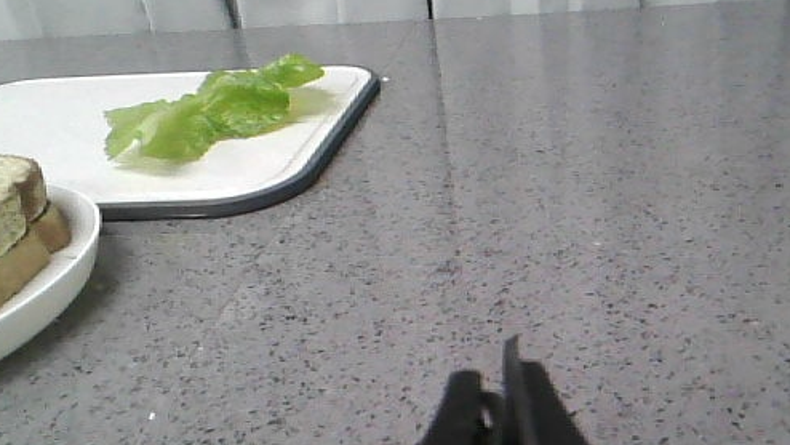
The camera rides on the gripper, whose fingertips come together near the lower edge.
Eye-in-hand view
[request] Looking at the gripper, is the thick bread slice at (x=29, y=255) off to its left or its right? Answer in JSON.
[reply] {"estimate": "left"}
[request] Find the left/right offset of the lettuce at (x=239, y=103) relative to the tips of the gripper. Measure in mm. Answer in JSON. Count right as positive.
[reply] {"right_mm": -154}
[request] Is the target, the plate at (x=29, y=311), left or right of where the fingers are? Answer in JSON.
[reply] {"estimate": "left"}
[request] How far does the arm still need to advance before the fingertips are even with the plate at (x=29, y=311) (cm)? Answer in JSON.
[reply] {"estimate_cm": 15.3}
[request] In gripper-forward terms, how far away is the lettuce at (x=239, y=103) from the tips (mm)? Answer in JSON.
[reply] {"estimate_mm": 371}
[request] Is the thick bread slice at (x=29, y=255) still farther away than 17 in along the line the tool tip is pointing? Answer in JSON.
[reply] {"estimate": false}
